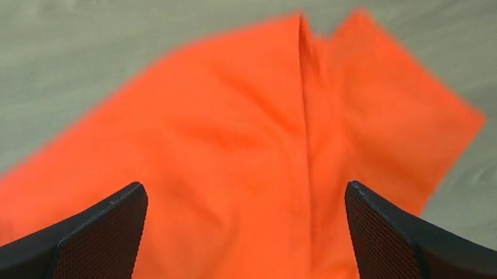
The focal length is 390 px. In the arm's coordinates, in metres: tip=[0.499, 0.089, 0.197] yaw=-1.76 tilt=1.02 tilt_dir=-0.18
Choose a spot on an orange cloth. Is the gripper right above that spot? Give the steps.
Orange cloth: pixel (244, 133)
Going straight down, the gripper lands at: (255, 194)
Gap right in the image ≈ -0.010 m
Gap up in the image ≈ 0.051 m
Image right, in the arm's axes = (cos(yaw), sin(yaw)) = (cos(-1.76), sin(-1.76)) = (-0.188, -0.982)
Image up, in the arm's axes = (-sin(yaw), cos(yaw)) = (0.982, -0.188)
Move = gap right · image right + gap up · image up = -0.010 · (-0.188, -0.982) + 0.051 · (0.982, -0.188) = (0.052, 0.000) m
Goal = tip + move = (0.499, 0.089) + (0.052, 0.000) = (0.551, 0.089) m
Length of the move = √(0.052² + 0.000²) = 0.052 m
Lined up (within 0.02 m)? 0.052 ≥ 0.02, so no
